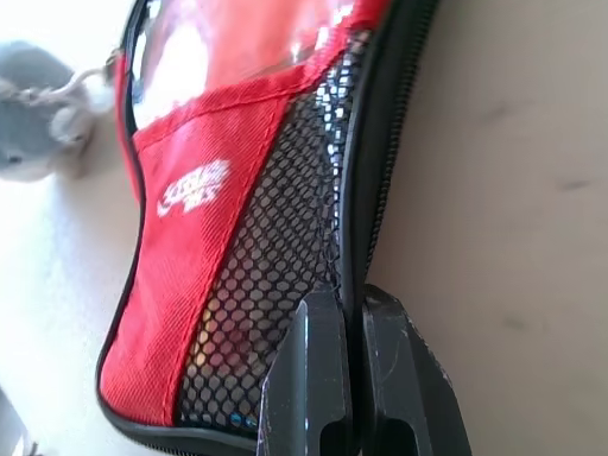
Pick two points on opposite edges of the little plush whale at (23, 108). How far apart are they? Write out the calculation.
Physical size: about 6.9 cm
Endpoints: (13, 179), (34, 44)
Size in the image = sqrt((34 - 13)^2 + (179 - 44)^2) = 137 px
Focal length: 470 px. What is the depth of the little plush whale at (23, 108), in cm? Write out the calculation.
Depth = focal length * physical size / size in the image = 470 * 6.9 / 137 = 23.7 cm
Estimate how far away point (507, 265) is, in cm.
12.3
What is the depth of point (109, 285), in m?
0.22
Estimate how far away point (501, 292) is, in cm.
12.2
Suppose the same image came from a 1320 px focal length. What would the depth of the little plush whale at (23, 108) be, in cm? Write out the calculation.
Depth = focal length * physical size / size in the image = 1320 * 6.9 / 137 = 66.5 cm
